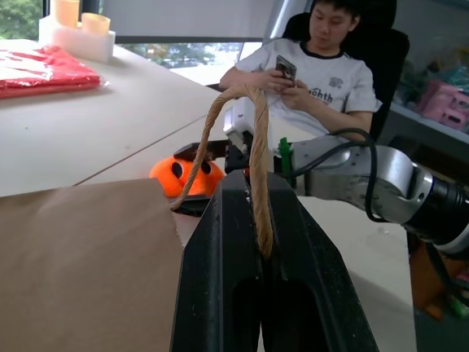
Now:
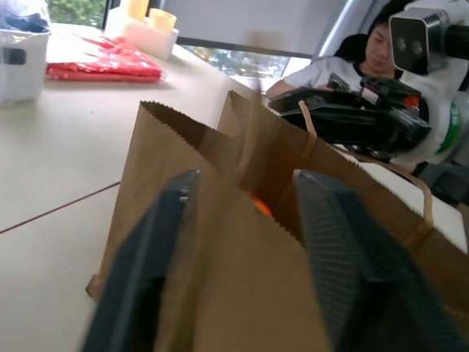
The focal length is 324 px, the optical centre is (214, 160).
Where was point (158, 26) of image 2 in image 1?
[92, 30]
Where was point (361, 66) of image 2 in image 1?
[307, 45]
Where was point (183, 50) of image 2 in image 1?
[124, 51]
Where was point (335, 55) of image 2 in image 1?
[283, 35]
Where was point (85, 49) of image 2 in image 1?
[13, 64]
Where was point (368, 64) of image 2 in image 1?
[313, 42]
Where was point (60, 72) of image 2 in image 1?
out of view
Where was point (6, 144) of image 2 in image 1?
out of view
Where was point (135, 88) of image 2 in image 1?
[73, 97]
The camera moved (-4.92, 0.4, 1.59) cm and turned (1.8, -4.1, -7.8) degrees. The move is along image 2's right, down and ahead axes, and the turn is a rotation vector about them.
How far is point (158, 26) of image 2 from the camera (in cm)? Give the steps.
Match in image 1: (92, 30)
Lens distortion: small
With the camera's turn undone = (92, 30) rotated by (-1.8, 4.1, 7.8) degrees = (136, 31)
Parallax in x = 136 - 158 = -22 px
Pixels from centre = 136 - 214 = -78 px
Depth = (focal length · move right - pixels from centre · move ahead) / parallax = (324 · (-4.92) - (-78) · 1.59) / (-22) = (-1594.08 - (-124.02)) / (-22) = -1470.06 / (-22) = 66.8 cm
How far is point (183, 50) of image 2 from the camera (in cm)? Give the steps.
Match in image 1: (124, 51)
Lens distortion: small
With the camera's turn undone = (124, 51) rotated by (-1.8, 4.1, 7.8) degrees = (164, 54)
Parallax in x = 164 - 183 = -19 px
Pixels from centre = 164 - 214 = -50 px
Depth = (focal length · move right - pixels from centre · move ahead) / parallax = (324 · (-4.92) - (-50) · 1.59) / (-19) = (-1594.08 - (-79.5)) / (-19) = -1514.58 / (-19) = 79.7 cm
